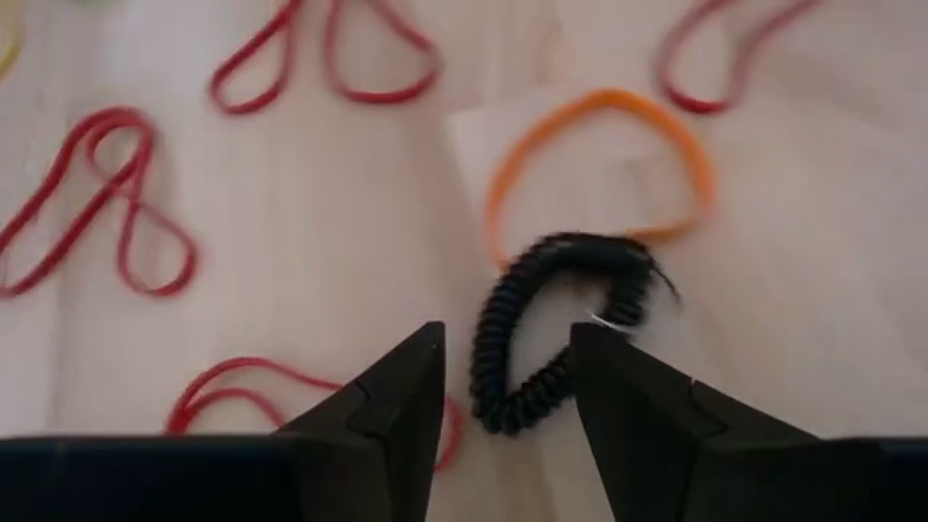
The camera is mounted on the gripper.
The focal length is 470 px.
In which lateral direction, left or right, does the black coil at pixel x=614, y=258 sit relative to the gripper?
Answer: Pretty sure it's right.
Seen from my wrist camera, is the black coil at pixel x=614, y=258 above or below my line, and how far?
Answer: 1.6cm up in the wrist view.
What depth would a depth sensor at the camera report for the black coil at pixel x=614, y=258?
Answer: About 11.9cm.
